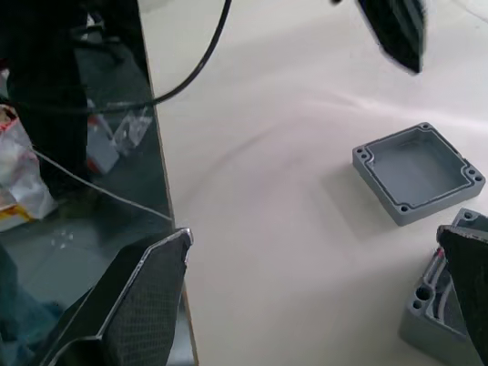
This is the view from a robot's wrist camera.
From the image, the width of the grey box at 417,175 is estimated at 71 millimetres.
